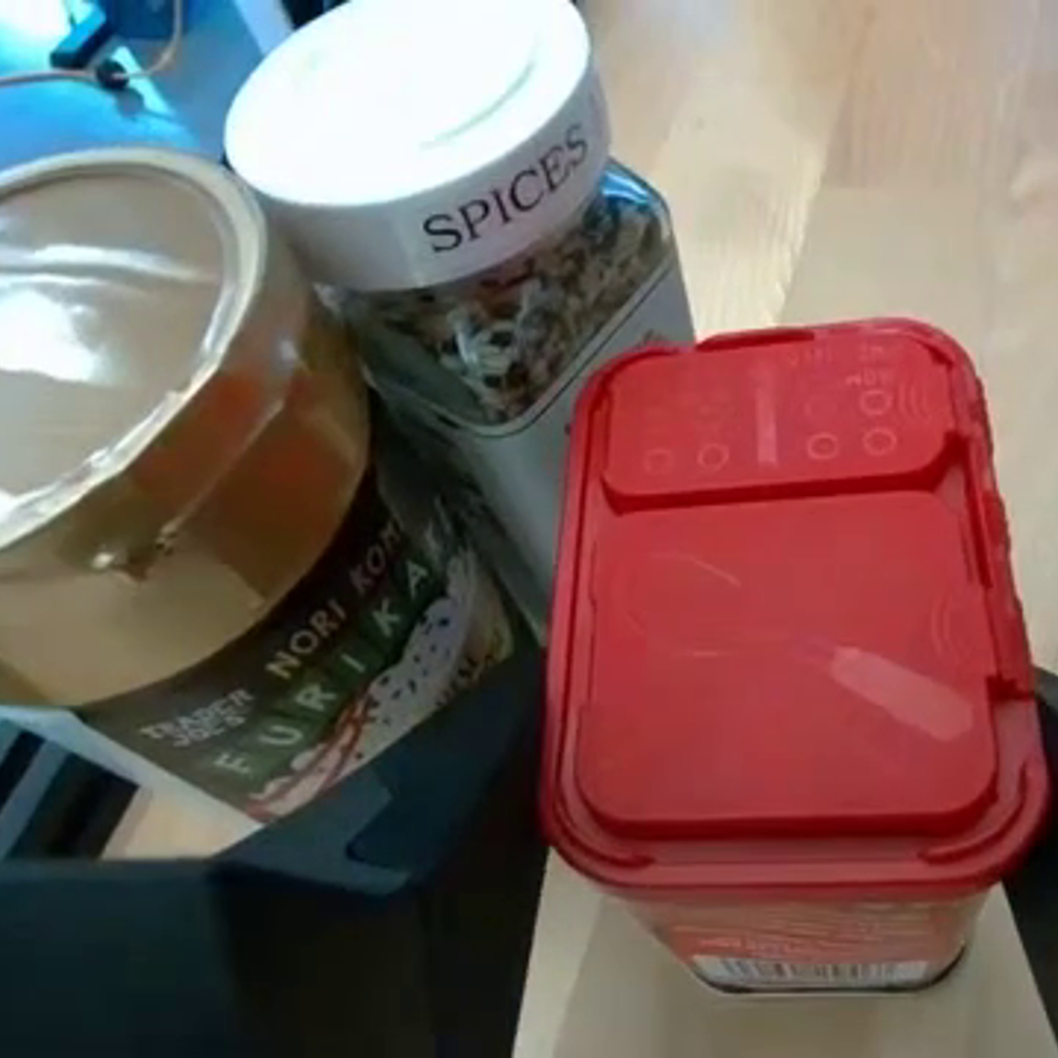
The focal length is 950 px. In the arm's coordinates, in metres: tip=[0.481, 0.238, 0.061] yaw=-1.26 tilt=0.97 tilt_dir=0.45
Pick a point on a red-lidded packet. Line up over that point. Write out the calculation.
Red-lidded packet: at (792, 636)
Going straight down, the gripper lands at: (743, 704)
Offset right in the image ≈ 0.007 m
Offset up in the image ≈ -0.001 m
Image right, in the arm's axes = (cos(yaw), sin(yaw)) = (cos(-1.26), sin(-1.26)) = (0.306, -0.952)
Image up, in the arm's axes = (-sin(yaw), cos(yaw)) = (0.952, 0.306)
Move = offset right * image right + offset up * image up = 0.007 * (0.306, -0.952) + (-0.001) * (0.952, 0.306) = (0.001, -0.007) m
New position = tip + move = (0.481, 0.238) + (0.001, -0.007) = (0.482, 0.231) m
Distance to move = sqrt(0.001^2 + (-0.007)^2) = 0.007 m
Lined up to begin with (within 0.02 m)? 0.007 < 0.02, so yes
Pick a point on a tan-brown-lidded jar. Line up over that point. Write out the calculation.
Tan-brown-lidded jar: at (1, 371)
Going straight down, the gripper lands at: (743, 704)
Offset right in the image ≈ -0.064 m
Offset up in the image ≈ 0.019 m
Image right, in the arm's axes = (cos(yaw), sin(yaw)) = (cos(-1.26), sin(-1.26)) = (0.306, -0.952)
Image up, in the arm's axes = (-sin(yaw), cos(yaw)) = (0.952, 0.306)
Move = offset right * image right + offset up * image up = -0.064 * (0.306, -0.952) + 0.019 * (0.952, 0.306) = (-0.001, 0.067) m
New position = tip + move = (0.481, 0.238) + (-0.001, 0.067) = (0.480, 0.305) m
Distance to move = sqrt((-0.001)^2 + 0.067^2) = 0.067 m
Lined up to begin with (within 0.02 m)? 0.067 >= 0.02, so no
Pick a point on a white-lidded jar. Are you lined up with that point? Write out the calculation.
White-lidded jar: at (451, 148)
Going straight down, the gripper lands at: (743, 704)
Offset right in the image ≈ -0.023 m
Offset up in the image ≈ 0.046 m
Image right, in the arm's axes = (cos(yaw), sin(yaw)) = (cos(-1.26), sin(-1.26)) = (0.306, -0.952)
Image up, in the arm's axes = (-sin(yaw), cos(yaw)) = (0.952, 0.306)
Move = offset right * image right + offset up * image up = -0.023 * (0.306, -0.952) + 0.046 * (0.952, 0.306) = (0.037, 0.036) m
New position = tip + move = (0.481, 0.238) + (0.037, 0.036) = (0.518, 0.274) m
Distance to move = sqrt(0.037^2 + 0.036^2) = 0.052 m
Lined up (within 0.02 m)? 0.052 >= 0.02, so no
